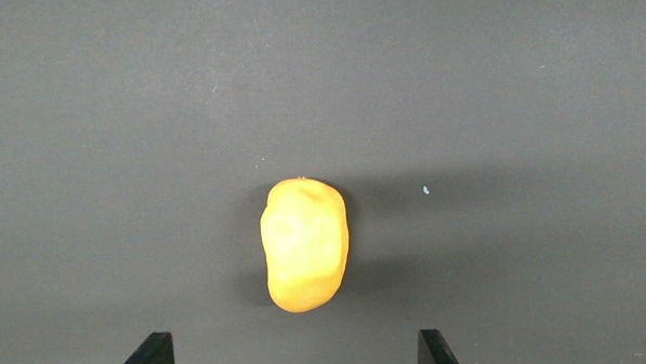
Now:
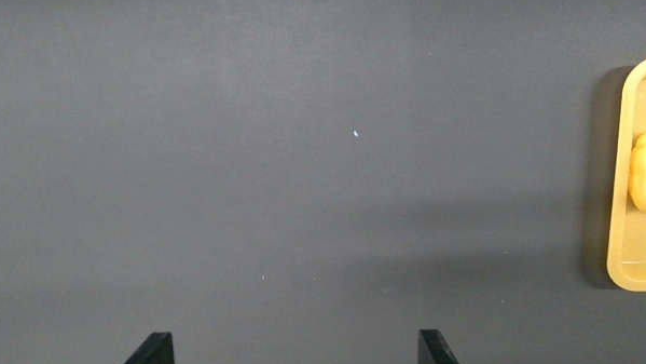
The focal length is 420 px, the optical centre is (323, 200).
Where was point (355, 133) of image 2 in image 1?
[425, 189]
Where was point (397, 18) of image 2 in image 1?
[495, 10]
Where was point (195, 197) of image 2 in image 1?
[164, 294]
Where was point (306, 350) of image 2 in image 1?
out of view
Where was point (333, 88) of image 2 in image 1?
[392, 119]
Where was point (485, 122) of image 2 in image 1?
[619, 170]
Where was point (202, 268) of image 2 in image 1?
out of view
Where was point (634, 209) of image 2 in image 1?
out of view
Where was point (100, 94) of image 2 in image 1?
out of view
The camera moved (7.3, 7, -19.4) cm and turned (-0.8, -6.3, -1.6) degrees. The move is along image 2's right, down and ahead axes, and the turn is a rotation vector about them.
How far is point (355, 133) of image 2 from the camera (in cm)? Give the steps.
Match in image 1: (425, 189)
Lens distortion: small
With the camera's turn undone = (425, 189) rotated by (0.8, 6.3, 1.6) degrees = (476, 186)
Parallax in x = 476 - 355 = 121 px
Pixels from centre = 476 - 323 = 153 px
Depth = (focal length × move right - pixels from centre × move ahead) / parallax = (420 × 7.3 - 153 × (-19.4)) / 121 = (3066 - (-2968.2)) / 121 = 6034.2 / 121 = 49.9 cm
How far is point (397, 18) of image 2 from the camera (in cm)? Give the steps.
Match in image 1: (495, 10)
Lens distortion: small
With the camera's turn undone = (495, 10) rotated by (0.8, 6.3, 1.6) degrees = (559, -2)
Parallax in x = 559 - 397 = 162 px
Pixels from centre = 559 - 323 = 236 px
Depth = (focal length × move right - pixels from centre × move ahead) / parallax = (420 × 7.3 - 236 × (-19.4)) / 162 = (3066 - (-4578.4)) / 162 = 7644.4 / 162 = 47.2 cm
